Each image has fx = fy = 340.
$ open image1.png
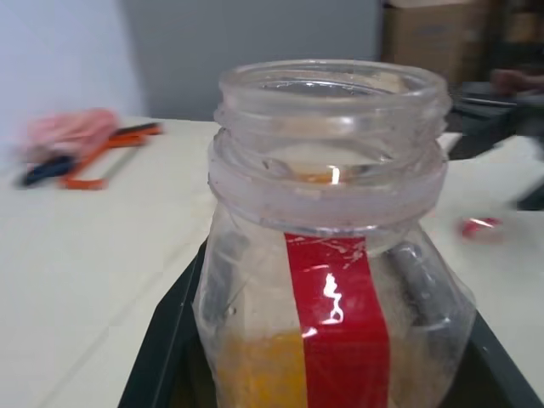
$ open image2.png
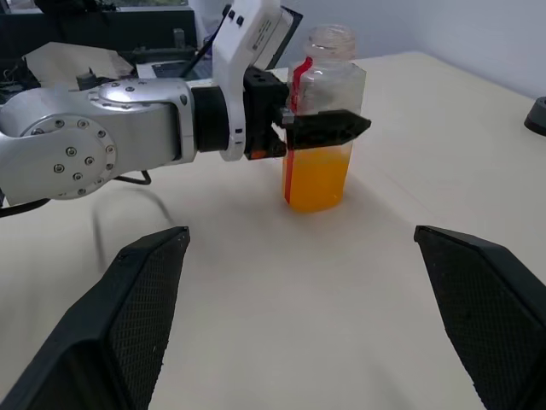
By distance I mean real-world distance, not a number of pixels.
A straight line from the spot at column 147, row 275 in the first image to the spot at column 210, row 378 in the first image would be 10in long.
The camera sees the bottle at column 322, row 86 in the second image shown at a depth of 10in.
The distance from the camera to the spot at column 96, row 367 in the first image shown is 9in.
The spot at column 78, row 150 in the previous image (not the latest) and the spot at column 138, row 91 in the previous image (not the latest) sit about 13in from each other.
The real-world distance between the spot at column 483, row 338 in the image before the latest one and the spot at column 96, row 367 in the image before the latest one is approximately 10in.
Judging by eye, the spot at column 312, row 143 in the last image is 11in from the camera.
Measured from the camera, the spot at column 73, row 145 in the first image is 21in away.
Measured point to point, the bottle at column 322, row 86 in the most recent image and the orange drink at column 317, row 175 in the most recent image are 3in apart.
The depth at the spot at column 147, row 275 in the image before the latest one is 12in.
